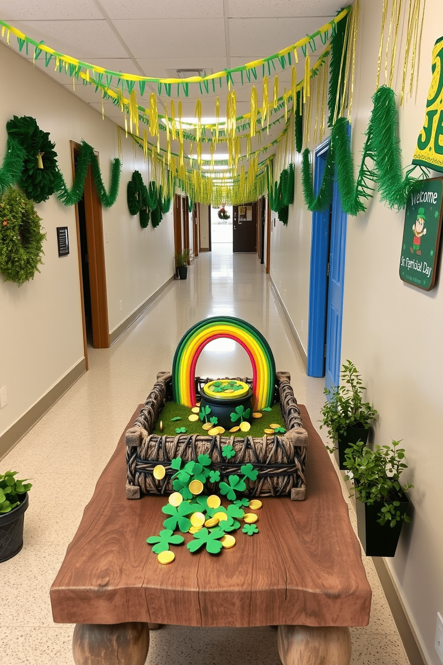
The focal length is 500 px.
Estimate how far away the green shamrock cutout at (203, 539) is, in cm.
126.7
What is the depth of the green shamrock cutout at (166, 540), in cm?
127.5
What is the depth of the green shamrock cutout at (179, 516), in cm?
135.6
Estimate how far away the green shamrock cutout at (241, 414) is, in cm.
170.9
